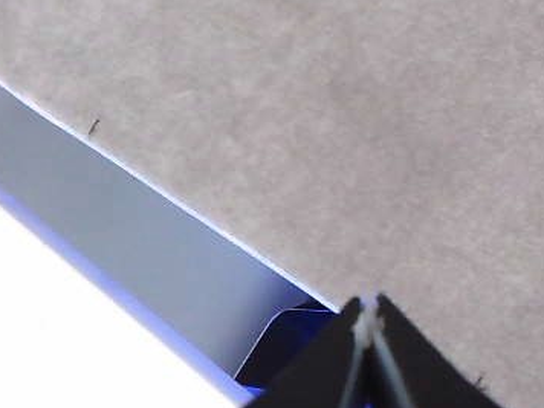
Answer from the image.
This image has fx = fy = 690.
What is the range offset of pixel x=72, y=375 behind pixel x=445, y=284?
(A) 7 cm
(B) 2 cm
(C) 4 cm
A
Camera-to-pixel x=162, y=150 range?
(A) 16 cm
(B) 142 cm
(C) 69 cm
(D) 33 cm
D
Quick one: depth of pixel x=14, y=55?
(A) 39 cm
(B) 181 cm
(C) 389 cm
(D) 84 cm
A
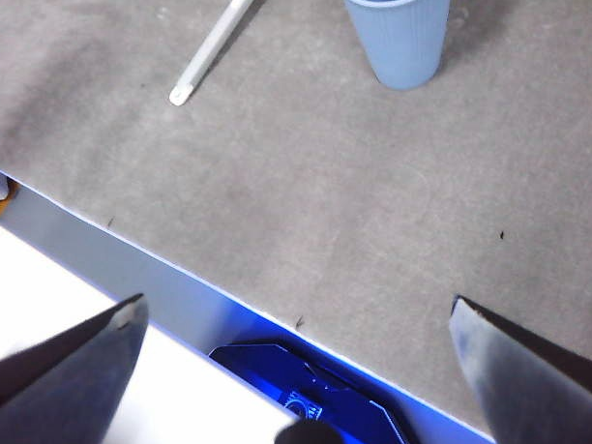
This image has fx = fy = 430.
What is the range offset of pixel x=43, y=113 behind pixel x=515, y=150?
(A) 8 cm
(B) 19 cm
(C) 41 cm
B
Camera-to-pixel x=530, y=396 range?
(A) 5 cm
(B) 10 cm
B
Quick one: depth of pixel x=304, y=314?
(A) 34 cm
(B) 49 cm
A
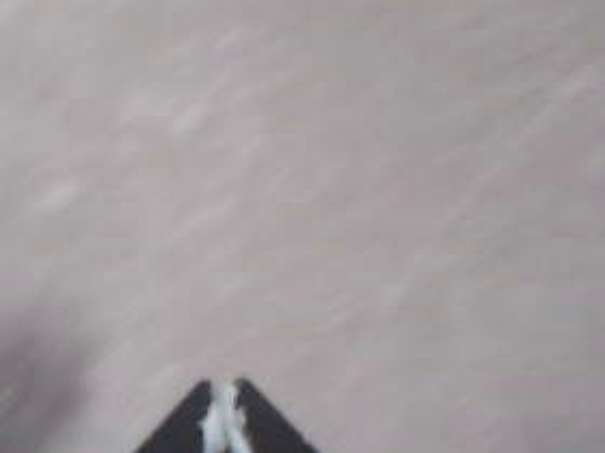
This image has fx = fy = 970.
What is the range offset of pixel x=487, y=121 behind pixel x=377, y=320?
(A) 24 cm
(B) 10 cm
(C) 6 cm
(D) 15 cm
B
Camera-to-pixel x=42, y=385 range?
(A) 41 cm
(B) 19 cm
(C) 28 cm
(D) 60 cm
A
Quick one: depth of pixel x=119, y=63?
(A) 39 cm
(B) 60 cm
B
